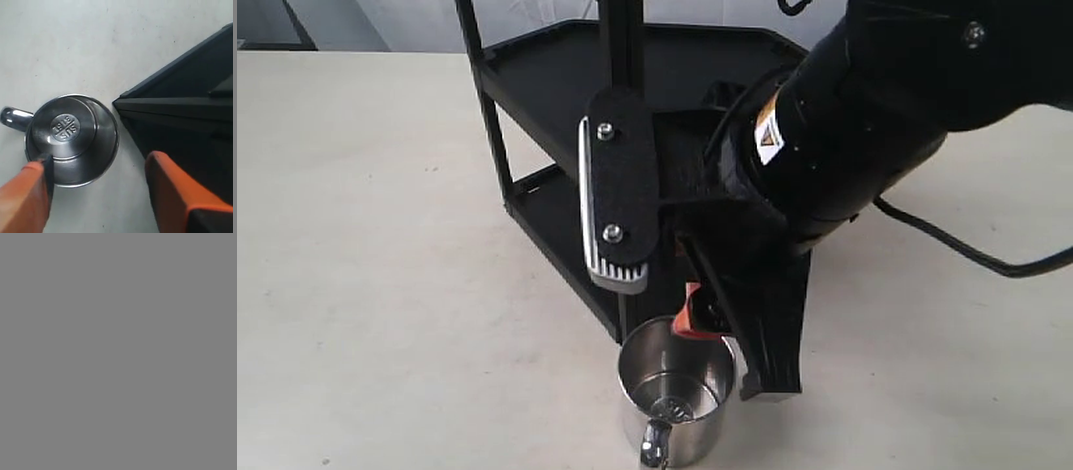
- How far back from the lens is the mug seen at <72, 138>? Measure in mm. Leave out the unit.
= 280
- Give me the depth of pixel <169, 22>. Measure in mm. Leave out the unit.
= 320
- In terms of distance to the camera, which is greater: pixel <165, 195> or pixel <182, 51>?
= pixel <182, 51>
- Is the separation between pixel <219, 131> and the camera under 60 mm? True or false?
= false
